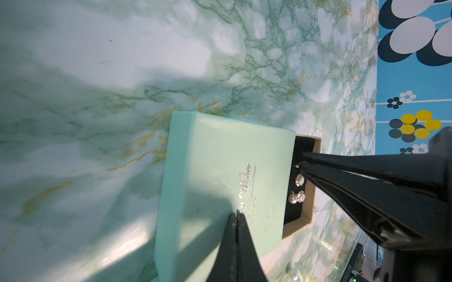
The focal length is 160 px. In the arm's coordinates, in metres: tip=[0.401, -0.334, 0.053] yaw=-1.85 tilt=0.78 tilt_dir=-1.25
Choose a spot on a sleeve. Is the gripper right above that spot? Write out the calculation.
Sleeve: at (219, 166)
Going straight down, the gripper lands at: (201, 201)
Gap right in the picture ≈ -0.007 m, ignoring height (the point only appears right of the landing spot because of the viewpoint)
Gap up in the picture ≈ 0.034 m
Picture right, in the arm's axes = (cos(yaw), sin(yaw)) = (cos(-1.85), sin(-1.85)) = (-0.276, -0.961)
Picture up, in the arm's axes = (-sin(yaw), cos(yaw)) = (0.961, -0.276)
Move = gap right × picture right + gap up × picture up = -0.007 × (-0.276, -0.961) + 0.034 × (0.961, -0.276) = (0.035, -0.003) m
Target = tip + move = (0.401, -0.334) + (0.035, -0.003) = (0.436, -0.337) m
Length of the move = √(0.035² + (-0.003)²) = 0.035 m
Lined up (within 0.02 m)? 0.035 ≥ 0.02, so no
